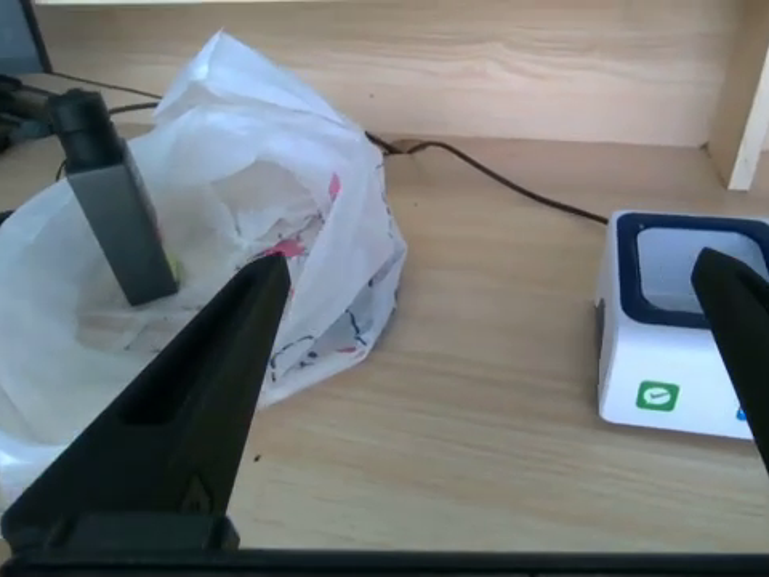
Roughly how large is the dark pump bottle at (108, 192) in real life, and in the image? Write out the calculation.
Actual span ≈ 12.9 cm
Opposite edges: (68, 90), (151, 300)
Span in pixels = sqrt((151 - 68)^2 + (300 - 90)^2) = 226 px
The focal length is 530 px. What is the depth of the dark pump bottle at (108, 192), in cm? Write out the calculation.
Distance = focal length * actual span / span in pixels = 530 * 12.9 / 226 = 30.3 cm
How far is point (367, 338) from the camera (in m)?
0.31
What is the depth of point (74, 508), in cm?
6.2
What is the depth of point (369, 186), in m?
0.36
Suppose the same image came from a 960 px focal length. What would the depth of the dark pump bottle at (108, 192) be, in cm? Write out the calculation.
Distance = focal length * actual span / span in pixels = 960 * 12.9 / 226 = 54.8 cm
